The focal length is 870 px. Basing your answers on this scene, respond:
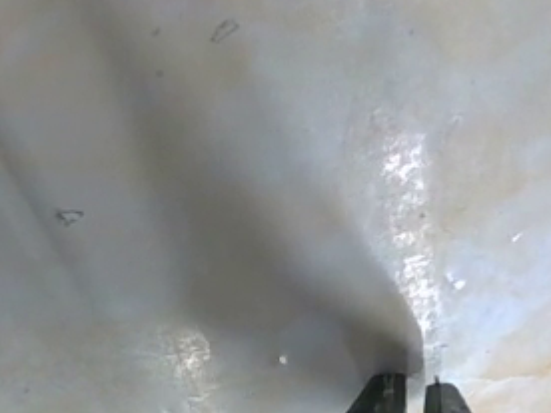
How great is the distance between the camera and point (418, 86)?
10.9 cm

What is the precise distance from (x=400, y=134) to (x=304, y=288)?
0.091 feet

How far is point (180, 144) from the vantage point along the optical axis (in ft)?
0.342

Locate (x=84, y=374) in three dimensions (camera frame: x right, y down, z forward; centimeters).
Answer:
(-2.6, 2.3, 12.3)

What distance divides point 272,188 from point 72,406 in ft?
0.145

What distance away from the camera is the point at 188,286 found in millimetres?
118

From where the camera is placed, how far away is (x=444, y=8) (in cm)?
10.3

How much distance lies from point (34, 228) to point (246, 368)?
4.2 centimetres

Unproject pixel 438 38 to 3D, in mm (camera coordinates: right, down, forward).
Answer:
(20, -20, 105)

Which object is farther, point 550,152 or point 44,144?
point 550,152

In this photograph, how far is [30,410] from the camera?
124mm

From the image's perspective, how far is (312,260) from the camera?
122 millimetres

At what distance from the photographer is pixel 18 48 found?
9.2cm

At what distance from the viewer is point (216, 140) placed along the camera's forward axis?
105mm

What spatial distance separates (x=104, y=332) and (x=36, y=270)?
0.014 m

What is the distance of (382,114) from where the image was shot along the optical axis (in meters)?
0.110

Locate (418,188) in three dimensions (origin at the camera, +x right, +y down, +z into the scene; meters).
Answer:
(0.020, -0.002, 0.120)

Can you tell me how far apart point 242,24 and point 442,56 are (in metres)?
0.026
